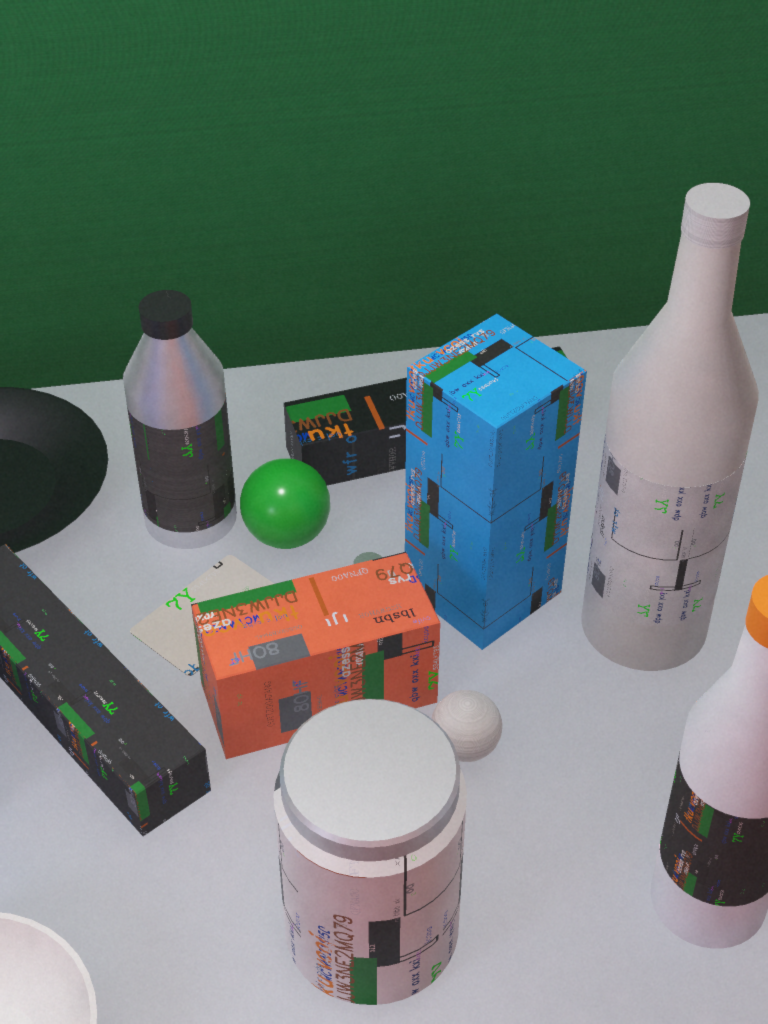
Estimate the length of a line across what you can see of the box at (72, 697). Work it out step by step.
True span ≈ 5.6 cm
Edge pixels: (43, 724), (116, 659)
Span in pixels = √((116 − 43)² + (724 − 659)²) = 98 px
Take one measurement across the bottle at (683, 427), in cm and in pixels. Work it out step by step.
True span ≈ 7.4 cm
Edge pixels: (608, 411), (748, 441)
Span in pixels = √((748 − 608)² + (441 − 411)²) = 143 px
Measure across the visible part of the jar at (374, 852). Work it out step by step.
True span ≈ 8.4 cm
Edge pixels: (278, 852), (462, 852)
Span in pixels = 462 − 278 = 184 px
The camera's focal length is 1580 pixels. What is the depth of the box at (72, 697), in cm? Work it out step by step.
Depth = focal length × true span ÷ span in pixels = 1580 × 5.6 ÷ 98 = 90.3 cm
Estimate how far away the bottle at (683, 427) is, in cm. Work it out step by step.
Depth = focal length × true span ÷ span in pixels = 1580 × 7.4 ÷ 143 = 81.8 cm
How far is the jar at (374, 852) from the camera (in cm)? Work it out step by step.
Depth = focal length × true span ÷ span in pixels = 1580 × 8.4 ÷ 184 = 72.1 cm
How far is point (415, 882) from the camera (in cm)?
70.4
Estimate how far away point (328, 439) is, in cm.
101.3
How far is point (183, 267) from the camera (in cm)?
120.3
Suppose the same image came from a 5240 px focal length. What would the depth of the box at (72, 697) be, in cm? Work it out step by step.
Depth = focal length × true span ÷ span in pixels = 5240 × 5.6 ÷ 98 = 299.4 cm
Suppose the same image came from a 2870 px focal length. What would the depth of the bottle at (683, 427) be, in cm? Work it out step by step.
Depth = focal length × true span ÷ span in pixels = 2870 × 7.4 ÷ 143 = 148.5 cm
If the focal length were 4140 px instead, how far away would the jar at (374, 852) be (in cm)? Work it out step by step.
Depth = focal length × true span ÷ span in pixels = 4140 × 8.4 ÷ 184 = 189.0 cm
